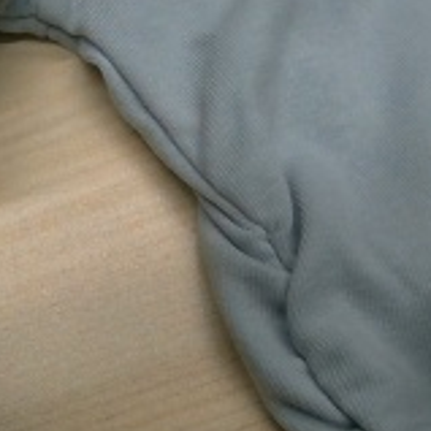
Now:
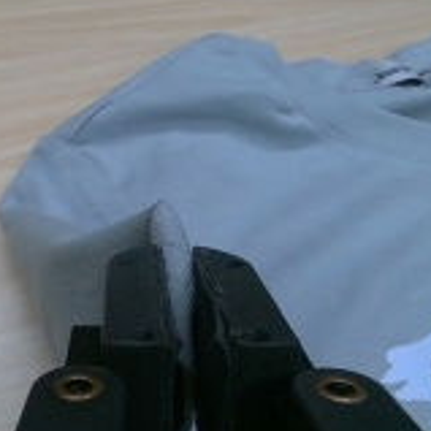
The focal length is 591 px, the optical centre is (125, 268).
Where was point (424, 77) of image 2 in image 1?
out of view
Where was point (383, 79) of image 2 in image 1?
out of view
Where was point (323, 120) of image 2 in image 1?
out of view
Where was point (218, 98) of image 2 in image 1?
out of view
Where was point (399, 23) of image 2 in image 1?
out of view
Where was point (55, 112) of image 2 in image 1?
out of view
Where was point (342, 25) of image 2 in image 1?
out of view
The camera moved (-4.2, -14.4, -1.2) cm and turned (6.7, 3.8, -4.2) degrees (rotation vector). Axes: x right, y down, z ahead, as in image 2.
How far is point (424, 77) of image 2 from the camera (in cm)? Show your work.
Same point in image 1: out of view, so can't triangulate
Depth by eye ≈ 25.8 cm
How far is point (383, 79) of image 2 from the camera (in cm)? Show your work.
Same point in image 1: out of view, so can't triangulate
Depth by eye ≈ 25.8 cm
